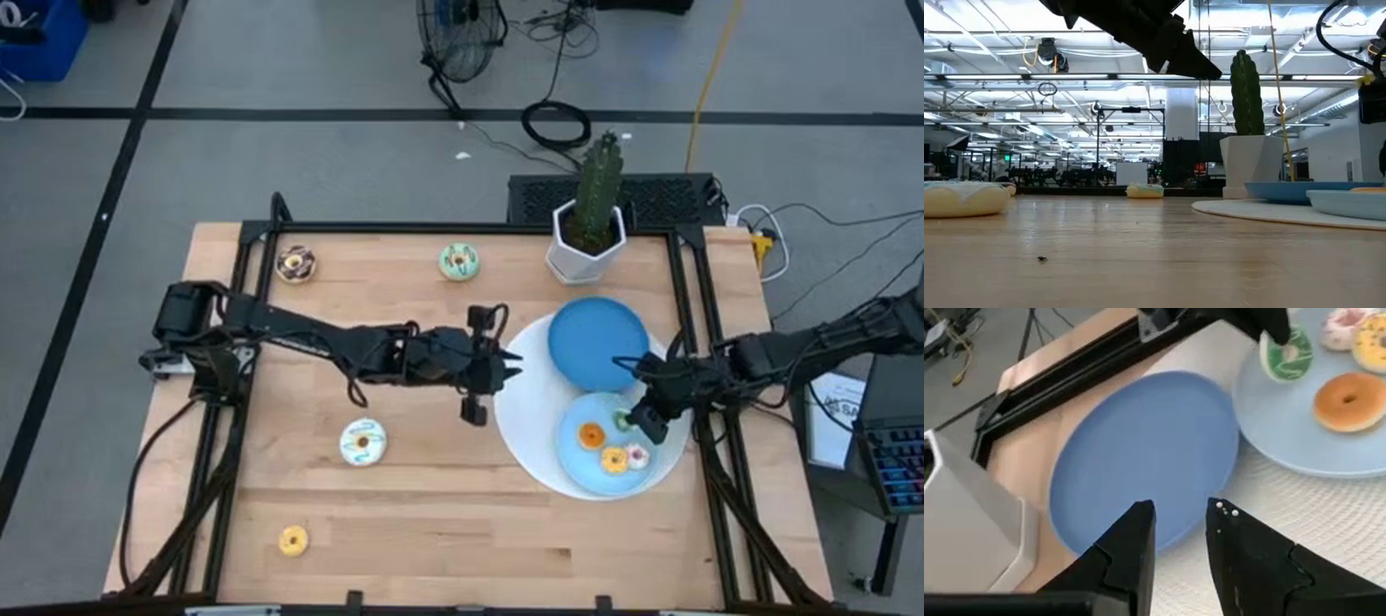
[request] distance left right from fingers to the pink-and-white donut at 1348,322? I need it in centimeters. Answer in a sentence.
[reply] I'd say 15.9 cm to the right.
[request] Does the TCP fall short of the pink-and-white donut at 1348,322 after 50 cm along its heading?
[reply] No.
